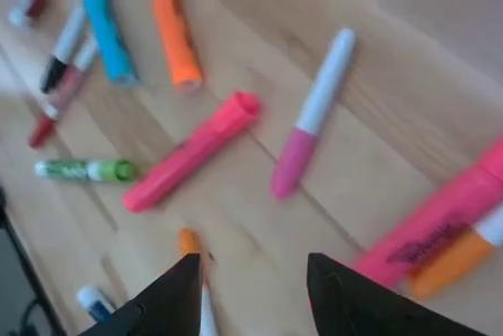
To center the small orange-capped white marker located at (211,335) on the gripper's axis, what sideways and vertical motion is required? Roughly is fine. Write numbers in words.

Sixteen millimetres to the left and one hundred six millimetres down

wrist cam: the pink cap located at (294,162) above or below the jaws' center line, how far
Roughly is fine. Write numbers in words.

Nine millimetres up

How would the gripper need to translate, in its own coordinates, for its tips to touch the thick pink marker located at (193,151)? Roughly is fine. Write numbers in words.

Twenty-seven millimetres to the left, eight millimetres up and one hundred twenty-three millimetres forward

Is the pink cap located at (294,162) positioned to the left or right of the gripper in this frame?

Right

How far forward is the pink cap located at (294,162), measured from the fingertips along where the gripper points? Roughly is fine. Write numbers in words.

Eighty-nine millimetres

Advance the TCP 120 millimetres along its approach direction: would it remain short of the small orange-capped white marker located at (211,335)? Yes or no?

No

